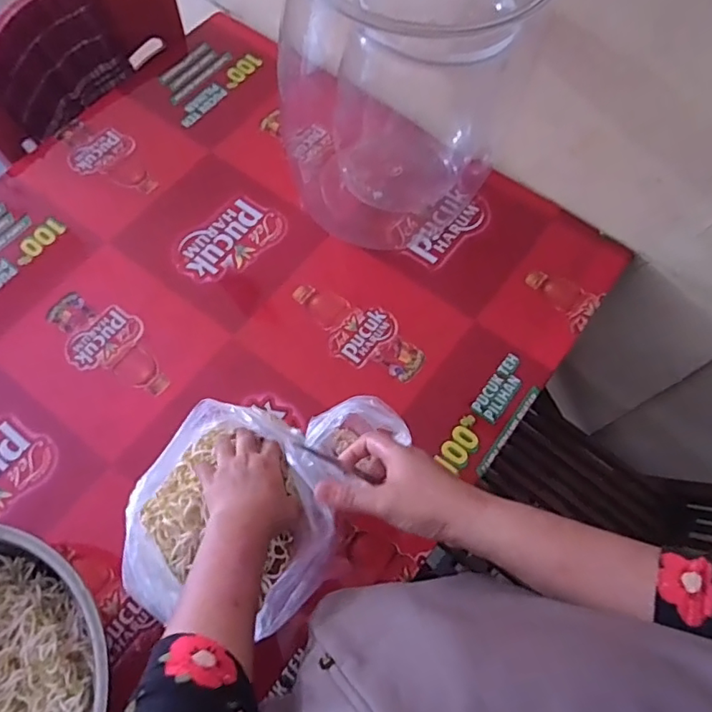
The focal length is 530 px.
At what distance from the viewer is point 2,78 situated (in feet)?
2.48

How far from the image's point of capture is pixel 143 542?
50.2 cm

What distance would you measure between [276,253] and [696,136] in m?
0.52

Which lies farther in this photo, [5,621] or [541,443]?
[541,443]

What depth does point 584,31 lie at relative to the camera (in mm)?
617

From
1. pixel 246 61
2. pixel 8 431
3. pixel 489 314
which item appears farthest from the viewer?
pixel 246 61

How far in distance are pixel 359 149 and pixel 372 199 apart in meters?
0.07

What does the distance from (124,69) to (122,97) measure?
8.1 centimetres

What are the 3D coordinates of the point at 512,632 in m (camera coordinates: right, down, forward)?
(0.087, 0.156, 0.304)

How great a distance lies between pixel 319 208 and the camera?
782 mm

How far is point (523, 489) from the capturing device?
101.0cm

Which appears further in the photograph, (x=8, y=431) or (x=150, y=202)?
(x=150, y=202)

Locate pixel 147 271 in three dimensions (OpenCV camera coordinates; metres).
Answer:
(-0.291, -0.117, 0.721)

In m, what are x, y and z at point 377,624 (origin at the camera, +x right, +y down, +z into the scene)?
(0.013, 0.185, 0.362)

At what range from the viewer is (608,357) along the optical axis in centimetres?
99.0

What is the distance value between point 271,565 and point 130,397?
273 mm

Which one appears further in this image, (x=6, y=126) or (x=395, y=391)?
(x=6, y=126)

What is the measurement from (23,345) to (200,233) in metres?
0.28

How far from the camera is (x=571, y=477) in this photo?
1019mm

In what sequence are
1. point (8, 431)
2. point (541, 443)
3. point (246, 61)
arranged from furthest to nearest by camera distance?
point (541, 443), point (246, 61), point (8, 431)

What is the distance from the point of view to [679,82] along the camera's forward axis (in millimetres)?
609

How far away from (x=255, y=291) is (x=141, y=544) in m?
0.36

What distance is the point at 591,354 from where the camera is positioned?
3.319 feet
